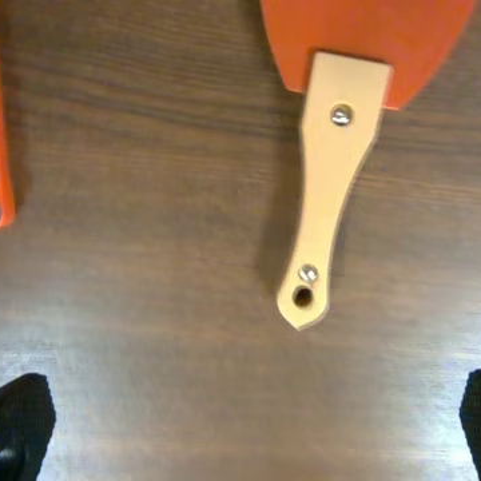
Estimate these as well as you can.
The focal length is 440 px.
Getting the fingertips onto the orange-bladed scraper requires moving 2 inches right, 3 inches up and 5 inches forward.
